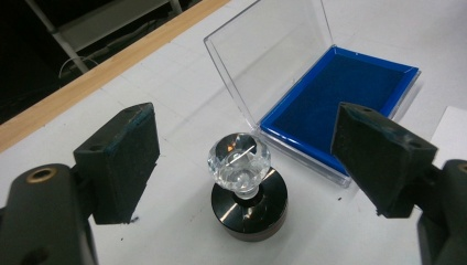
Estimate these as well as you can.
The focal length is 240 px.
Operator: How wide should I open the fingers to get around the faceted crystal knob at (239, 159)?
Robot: 0.033m
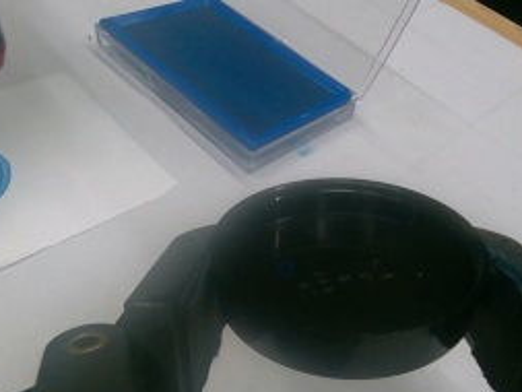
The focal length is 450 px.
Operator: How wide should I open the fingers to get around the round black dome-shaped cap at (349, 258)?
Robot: 0.052m
